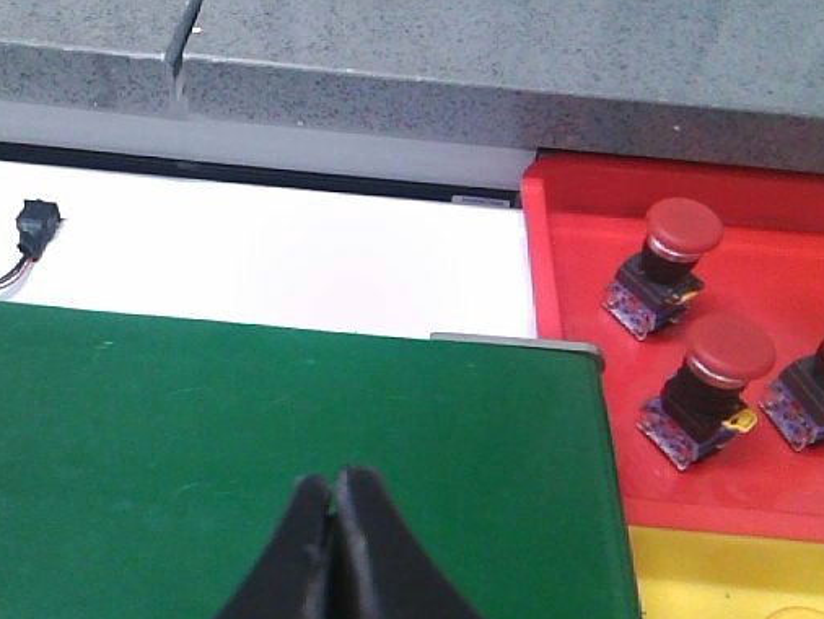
need to line up on the yellow plastic tray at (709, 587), how much each way
A rough figure will do. Write numbers in words.
Answer: Seventeen centimetres to the right; seventeen centimetres down
Forward gap along the approach axis between gripper tips and the yellow plastic tray? A rough figure will do. Write numbers in words.
Answer: Twenty centimetres
